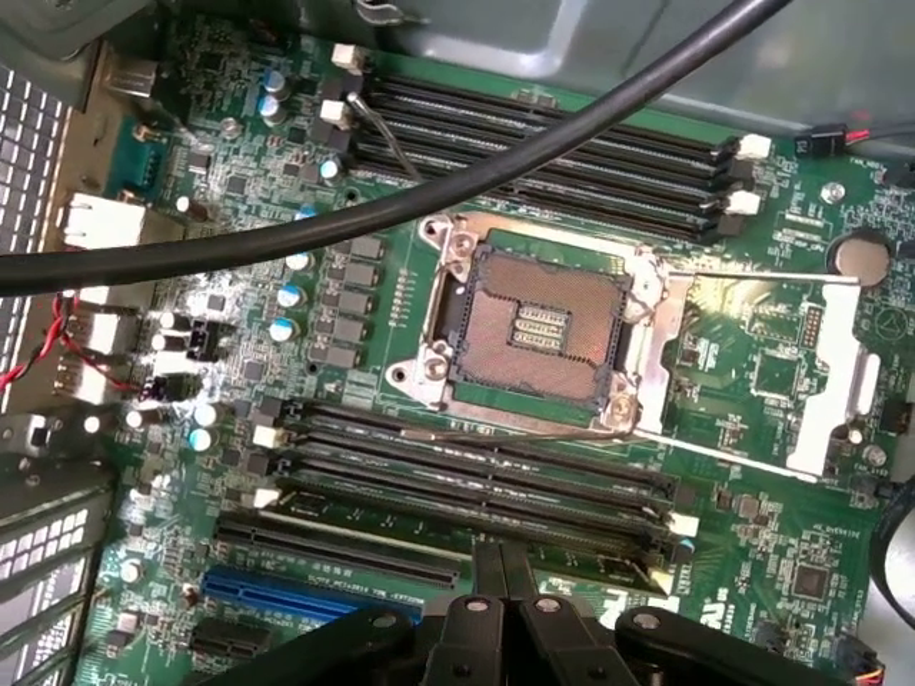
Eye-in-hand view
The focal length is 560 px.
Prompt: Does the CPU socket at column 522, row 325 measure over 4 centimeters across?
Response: Yes.

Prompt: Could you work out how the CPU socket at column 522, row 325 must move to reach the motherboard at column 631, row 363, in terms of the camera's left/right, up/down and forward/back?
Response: 3.9 centimeters to the right, 1.4 centimeters down, 0.5 centimeters back.

